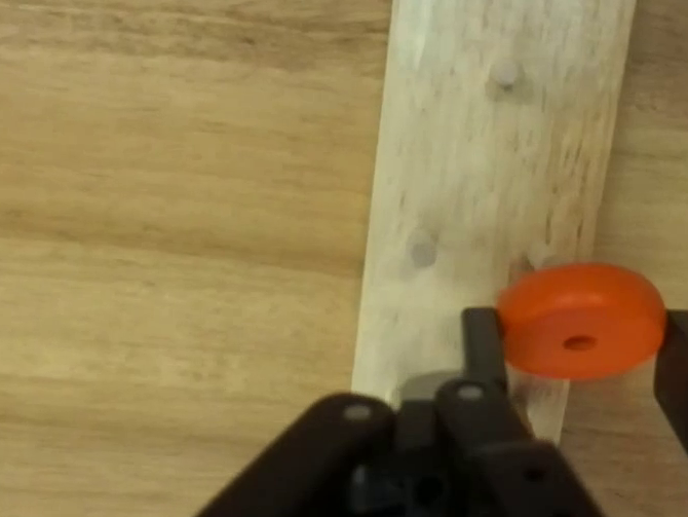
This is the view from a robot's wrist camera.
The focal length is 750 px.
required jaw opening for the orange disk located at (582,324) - 3.3cm
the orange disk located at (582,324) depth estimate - 15.3cm
